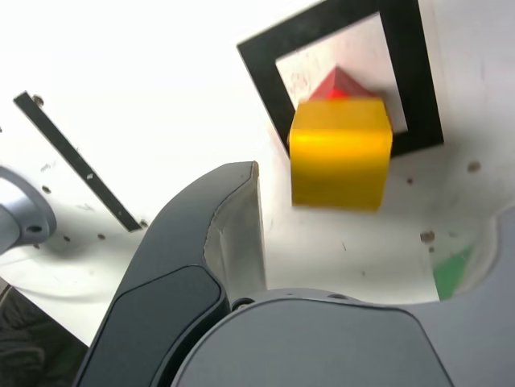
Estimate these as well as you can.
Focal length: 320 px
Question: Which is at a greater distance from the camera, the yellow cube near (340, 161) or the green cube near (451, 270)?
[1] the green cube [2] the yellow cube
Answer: 1

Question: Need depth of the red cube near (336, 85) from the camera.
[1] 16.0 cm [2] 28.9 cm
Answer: 1

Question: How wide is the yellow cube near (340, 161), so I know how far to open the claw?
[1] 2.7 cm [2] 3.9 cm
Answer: 2

